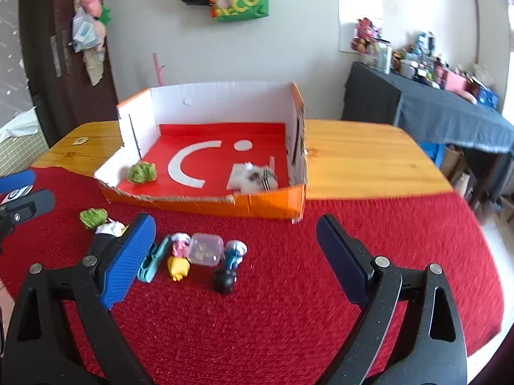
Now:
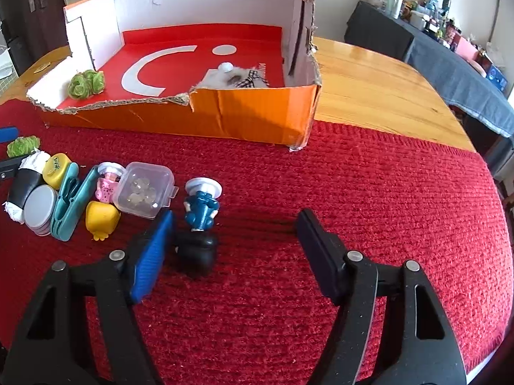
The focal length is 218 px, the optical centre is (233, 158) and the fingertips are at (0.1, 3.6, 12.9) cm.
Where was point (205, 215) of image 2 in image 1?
[233, 261]
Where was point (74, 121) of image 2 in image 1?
[142, 203]
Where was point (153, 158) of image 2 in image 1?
[206, 231]
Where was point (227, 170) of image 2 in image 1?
[254, 237]
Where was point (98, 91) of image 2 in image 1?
[153, 179]
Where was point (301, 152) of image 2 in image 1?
[299, 223]
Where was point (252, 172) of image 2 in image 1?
[269, 237]
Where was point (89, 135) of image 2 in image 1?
[153, 213]
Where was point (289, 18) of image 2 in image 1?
[290, 115]
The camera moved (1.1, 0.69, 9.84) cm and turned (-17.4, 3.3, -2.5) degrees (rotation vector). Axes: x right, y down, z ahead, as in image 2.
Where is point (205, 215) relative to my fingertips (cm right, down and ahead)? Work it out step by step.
Same point in image 1: (233, 261)
Lens distortion: too large to triangulate
Depth ≈ 10.9 cm
Right of the camera = (x - centre x) * depth / focal length = (205 - 233) * 10.9 / 218 = -1.4 cm
Down from the camera = (y - centre y) * depth / focal length = (215 - 158) * 10.9 / 218 = 2.9 cm
From the fingertips = (right, down, depth) - fingertips = (-1.4, 2.9, 10.9) - (0.1, 3.6, 12.9) = (-1.5, -0.7, -2.0) cm
Would the fingertips close on that exact spot? maybe
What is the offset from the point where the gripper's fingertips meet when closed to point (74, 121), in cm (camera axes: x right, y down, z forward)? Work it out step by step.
Same point in image 1: (142, 203)
Lens distortion: too large to triangulate
Depth ≈ 16.0 cm
Right of the camera ≈ -14.7 cm
Down from the camera ≈ -3.4 cm
From the fingertips = (right, down, depth) - fingertips = (-14.7, -3.4, 16.0) - (0.1, 3.6, 12.9) = (-14.8, -7.0, 3.1) cm
Would the fingertips close on that exact spot? no
